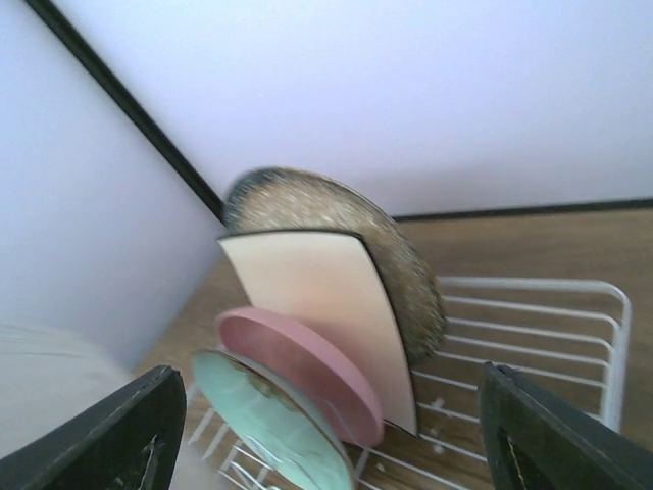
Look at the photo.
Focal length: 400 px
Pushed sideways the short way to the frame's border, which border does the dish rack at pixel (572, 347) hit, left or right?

Right.

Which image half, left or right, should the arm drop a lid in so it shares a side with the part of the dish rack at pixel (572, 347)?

Right.

